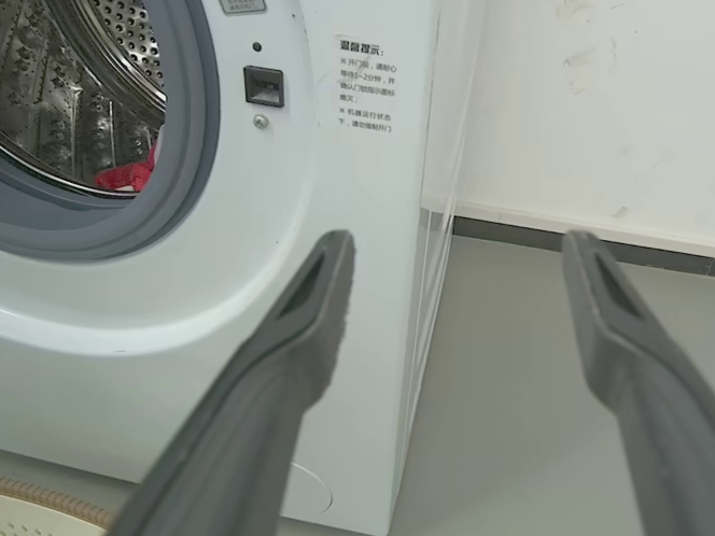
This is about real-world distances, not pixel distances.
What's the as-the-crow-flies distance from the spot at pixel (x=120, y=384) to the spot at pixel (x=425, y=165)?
35 centimetres
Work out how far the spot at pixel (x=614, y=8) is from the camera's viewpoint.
69 centimetres
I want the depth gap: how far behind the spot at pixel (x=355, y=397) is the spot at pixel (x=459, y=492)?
19 centimetres
